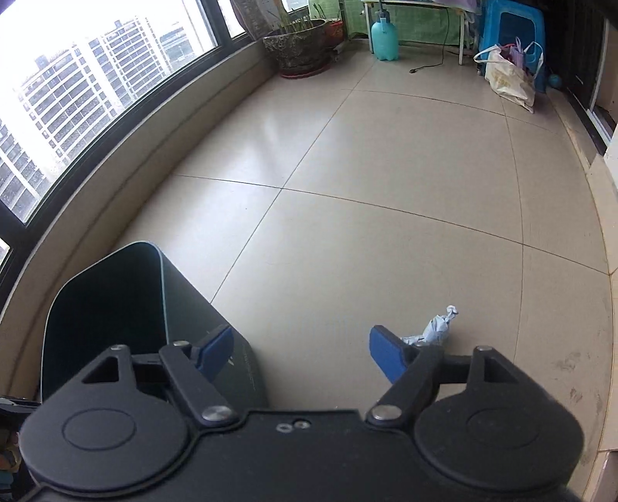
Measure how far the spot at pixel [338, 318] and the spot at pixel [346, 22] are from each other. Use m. 1.609 meters
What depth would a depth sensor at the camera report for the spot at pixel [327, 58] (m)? 1.167 meters
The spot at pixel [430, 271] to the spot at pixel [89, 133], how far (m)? 1.068 meters
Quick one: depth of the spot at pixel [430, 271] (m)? 0.527 meters
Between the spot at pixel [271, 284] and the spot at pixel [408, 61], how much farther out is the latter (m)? 0.501 meters
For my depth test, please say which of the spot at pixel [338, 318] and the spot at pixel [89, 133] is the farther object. the spot at pixel [89, 133]
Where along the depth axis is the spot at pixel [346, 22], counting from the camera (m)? 1.176 meters
